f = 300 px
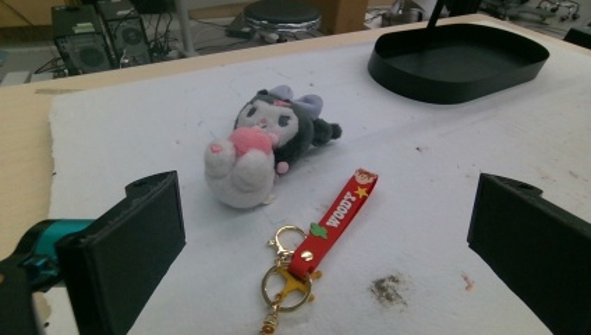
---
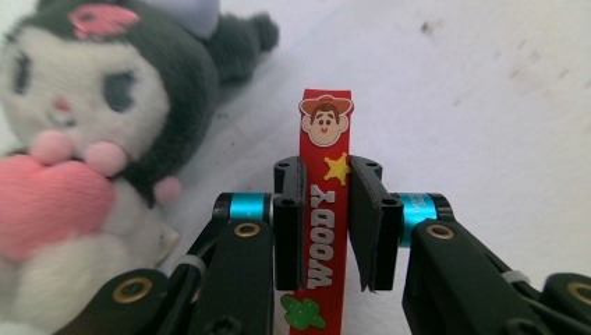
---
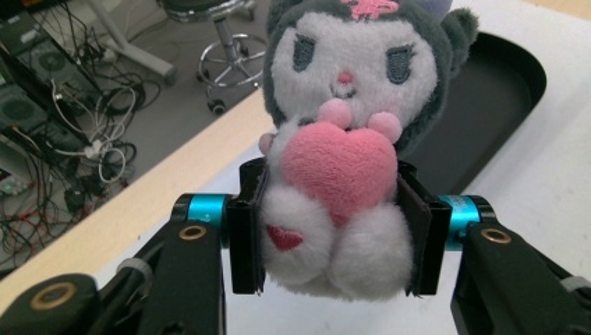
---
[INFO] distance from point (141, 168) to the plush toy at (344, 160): 1266 millimeters.
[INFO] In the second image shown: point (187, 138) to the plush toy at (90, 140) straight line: 27 millimeters.
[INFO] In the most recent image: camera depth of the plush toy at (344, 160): 67 millimeters.
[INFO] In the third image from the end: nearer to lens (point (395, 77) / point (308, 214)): Point (308, 214).
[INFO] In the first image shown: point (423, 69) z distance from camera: 436 millimeters.
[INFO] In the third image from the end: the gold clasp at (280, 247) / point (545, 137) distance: 323 millimeters.
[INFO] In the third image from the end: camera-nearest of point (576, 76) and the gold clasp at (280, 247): The gold clasp at (280, 247).
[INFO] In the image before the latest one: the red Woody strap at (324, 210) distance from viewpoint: 90 millimeters.
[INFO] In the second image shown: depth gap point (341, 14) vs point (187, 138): 57 millimeters.
